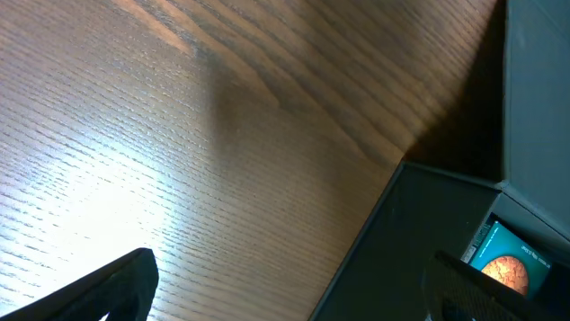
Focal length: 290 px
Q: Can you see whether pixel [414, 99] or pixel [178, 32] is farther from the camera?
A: I'd go with pixel [414, 99].
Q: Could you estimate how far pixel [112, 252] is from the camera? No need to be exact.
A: Approximately 19 cm.
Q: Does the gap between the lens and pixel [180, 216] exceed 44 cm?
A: No.
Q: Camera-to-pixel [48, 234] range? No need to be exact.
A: Around 17 cm.
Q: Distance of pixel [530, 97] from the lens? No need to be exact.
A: 19 cm from the camera.
